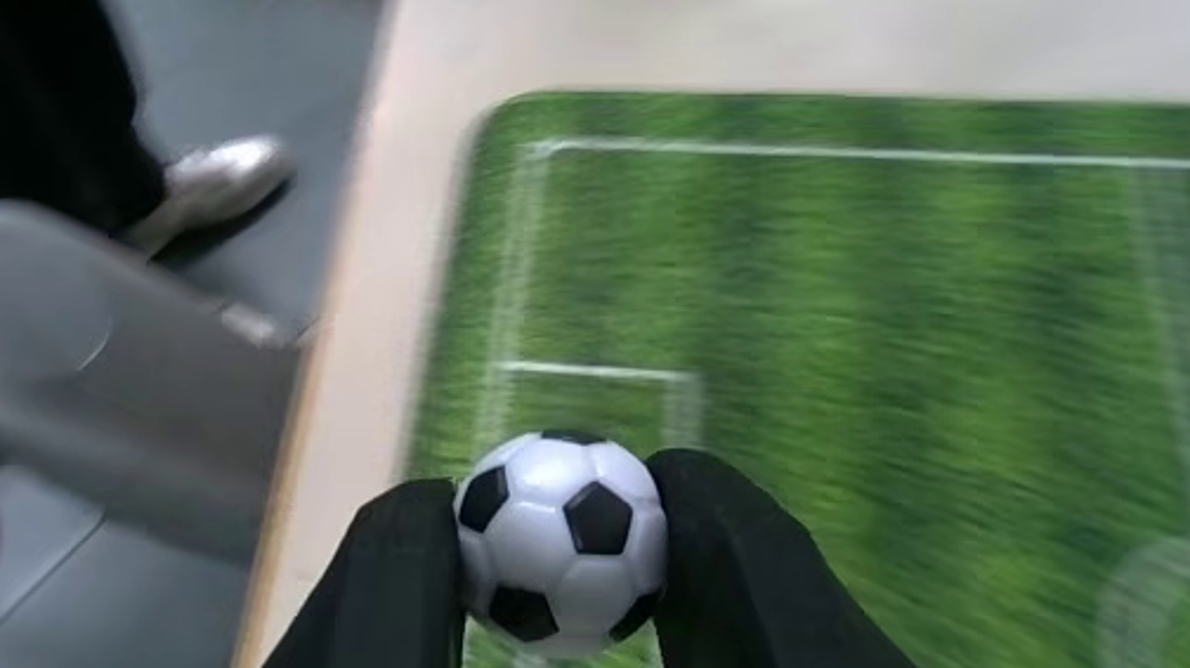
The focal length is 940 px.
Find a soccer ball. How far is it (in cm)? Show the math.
Pixel: (565, 536)
Opposite edges: (561, 437), (561, 655)
Span in pixels = 655 - 437 = 218 px
True span: about 2.0 cm
Distance from the camera = focal length * true span / span in pixels = 940 * 2.0 / 218 = 8.6 cm
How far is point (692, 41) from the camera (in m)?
0.180
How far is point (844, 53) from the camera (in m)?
0.173
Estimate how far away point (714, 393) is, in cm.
14.4
